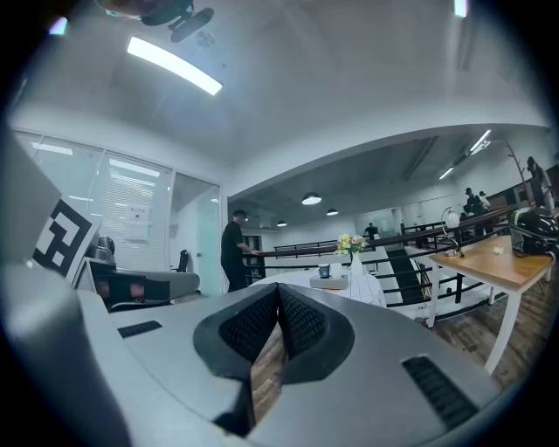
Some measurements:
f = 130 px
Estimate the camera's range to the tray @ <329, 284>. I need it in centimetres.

77.1 centimetres

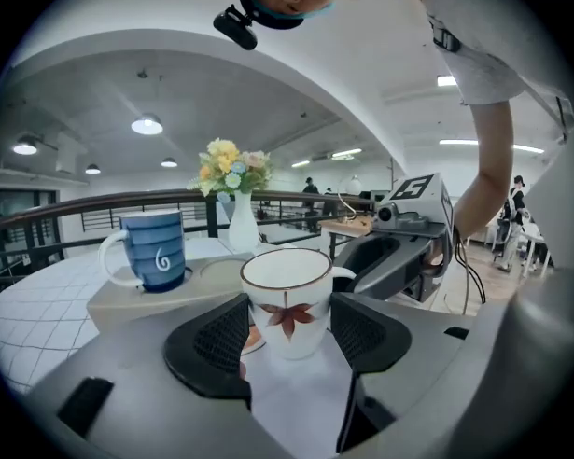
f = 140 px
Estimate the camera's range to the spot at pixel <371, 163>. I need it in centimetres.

448.9 centimetres

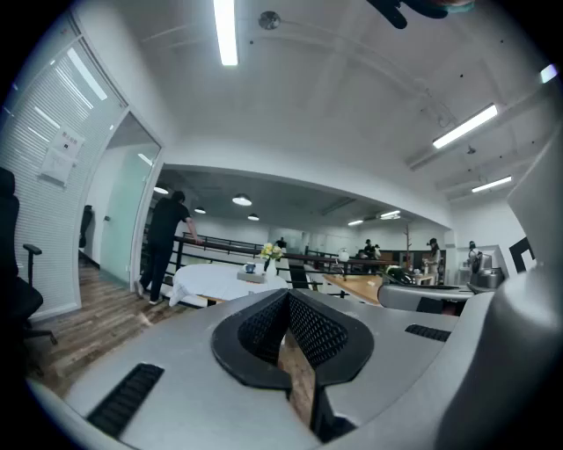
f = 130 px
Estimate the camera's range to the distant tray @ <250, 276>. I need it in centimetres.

106.1 centimetres

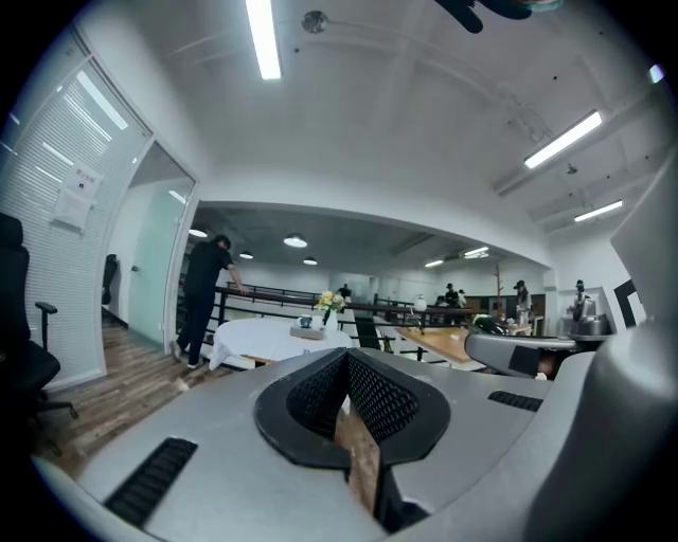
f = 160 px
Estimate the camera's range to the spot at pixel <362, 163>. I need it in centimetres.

202.9 centimetres

